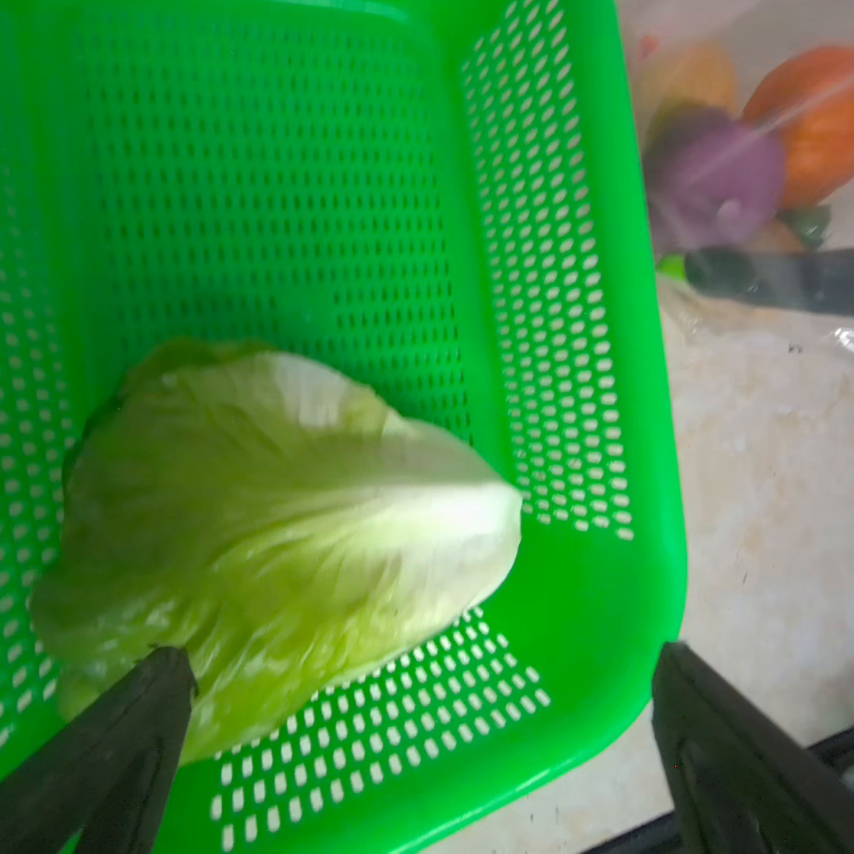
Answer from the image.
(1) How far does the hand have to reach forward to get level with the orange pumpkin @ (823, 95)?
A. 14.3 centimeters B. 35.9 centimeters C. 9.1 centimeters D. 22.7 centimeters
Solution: D
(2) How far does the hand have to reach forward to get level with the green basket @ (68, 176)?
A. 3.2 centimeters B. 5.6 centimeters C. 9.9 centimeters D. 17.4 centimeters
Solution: D
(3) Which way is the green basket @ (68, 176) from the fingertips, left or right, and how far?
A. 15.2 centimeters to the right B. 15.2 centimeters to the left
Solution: B
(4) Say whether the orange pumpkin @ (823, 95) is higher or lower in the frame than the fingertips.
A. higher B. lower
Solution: A
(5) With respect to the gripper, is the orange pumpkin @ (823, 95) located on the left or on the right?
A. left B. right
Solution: B
